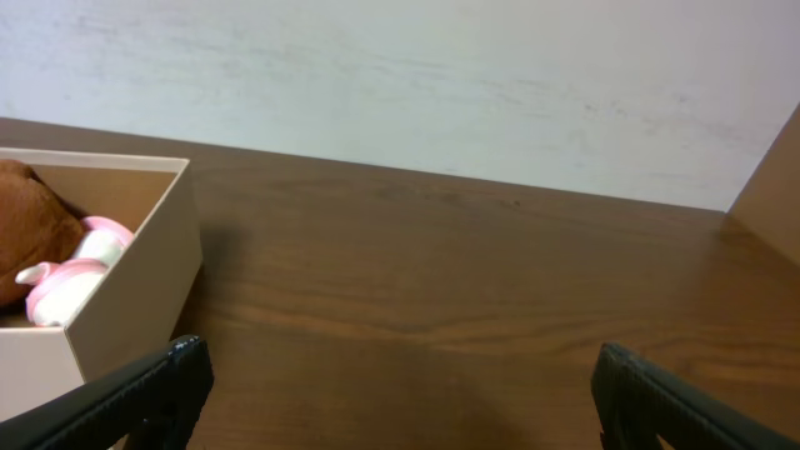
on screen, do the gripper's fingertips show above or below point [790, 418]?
In the 2D image, the gripper's fingertips are above point [790, 418].
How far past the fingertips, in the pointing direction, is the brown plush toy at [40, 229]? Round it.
Something like 17 centimetres.
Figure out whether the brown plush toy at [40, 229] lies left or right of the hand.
Confirmed: left.
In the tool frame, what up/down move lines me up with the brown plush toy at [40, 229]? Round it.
Move the gripper 4 centimetres down.
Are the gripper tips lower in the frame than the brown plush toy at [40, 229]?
Yes.
